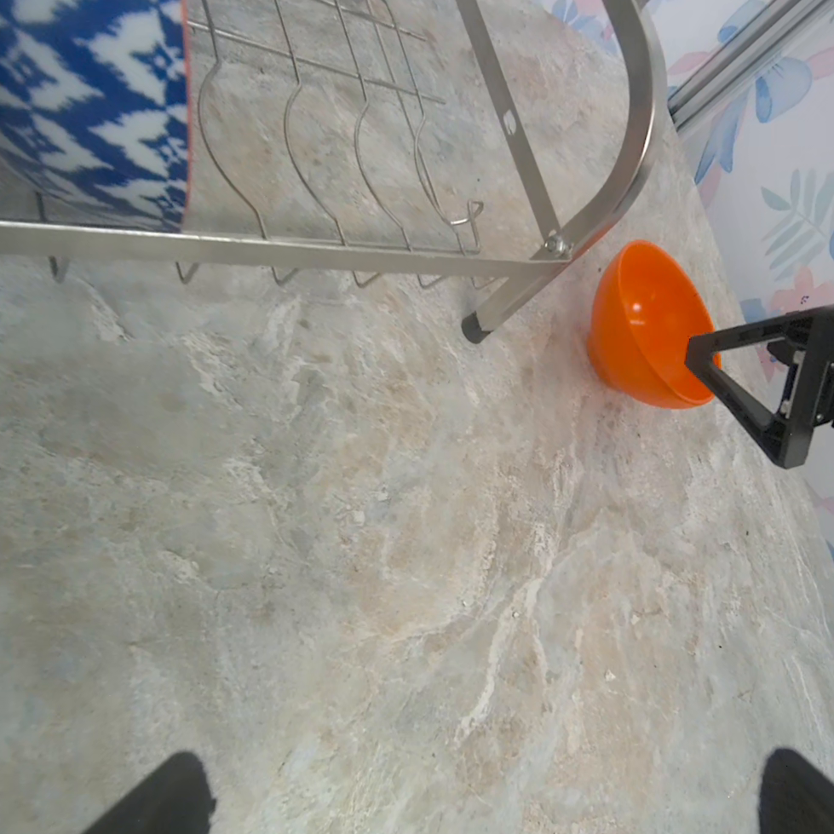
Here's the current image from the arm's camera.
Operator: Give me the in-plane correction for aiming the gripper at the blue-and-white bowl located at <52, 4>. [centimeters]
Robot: 8 left, then 11 up
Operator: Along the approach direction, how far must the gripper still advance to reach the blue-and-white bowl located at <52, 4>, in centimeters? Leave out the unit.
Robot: 7
